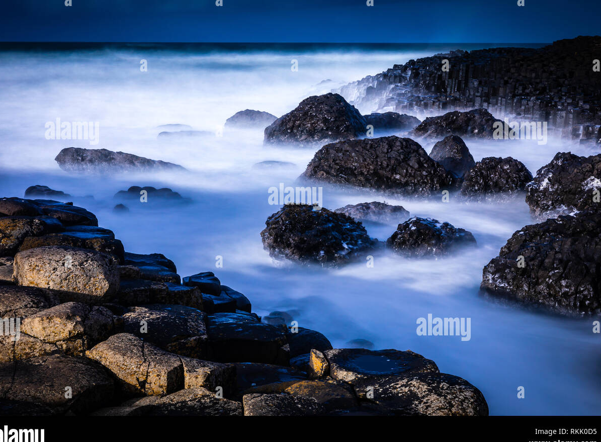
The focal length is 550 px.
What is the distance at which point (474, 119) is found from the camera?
12.8 m

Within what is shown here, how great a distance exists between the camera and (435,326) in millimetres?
6196

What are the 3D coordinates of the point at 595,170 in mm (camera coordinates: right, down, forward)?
(4115, -708, 7734)

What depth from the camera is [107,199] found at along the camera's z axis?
33.5 feet

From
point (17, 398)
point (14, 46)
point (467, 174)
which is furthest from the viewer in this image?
point (14, 46)

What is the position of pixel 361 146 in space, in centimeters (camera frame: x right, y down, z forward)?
(108, -133, 985)

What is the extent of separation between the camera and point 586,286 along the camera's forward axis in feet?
18.1

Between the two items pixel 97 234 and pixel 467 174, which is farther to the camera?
pixel 467 174

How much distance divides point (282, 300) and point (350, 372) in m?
3.12

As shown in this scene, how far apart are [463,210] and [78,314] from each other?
7210 mm

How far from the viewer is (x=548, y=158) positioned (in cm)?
1272

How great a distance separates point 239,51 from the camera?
123ft

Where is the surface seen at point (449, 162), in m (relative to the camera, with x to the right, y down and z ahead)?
(2.77, -1.08, 10.27)

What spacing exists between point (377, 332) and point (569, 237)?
90.7 inches

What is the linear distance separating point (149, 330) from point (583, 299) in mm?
4232

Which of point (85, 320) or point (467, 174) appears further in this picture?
point (467, 174)

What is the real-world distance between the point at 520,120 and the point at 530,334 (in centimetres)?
1108

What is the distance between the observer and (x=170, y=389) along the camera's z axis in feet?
10.6

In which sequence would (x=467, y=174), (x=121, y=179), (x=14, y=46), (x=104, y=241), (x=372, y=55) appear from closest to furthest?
(x=104, y=241)
(x=467, y=174)
(x=121, y=179)
(x=14, y=46)
(x=372, y=55)

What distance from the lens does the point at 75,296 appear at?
3.91m

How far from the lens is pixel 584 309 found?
5544 millimetres

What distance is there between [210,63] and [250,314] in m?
29.2

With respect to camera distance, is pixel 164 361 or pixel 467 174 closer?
pixel 164 361
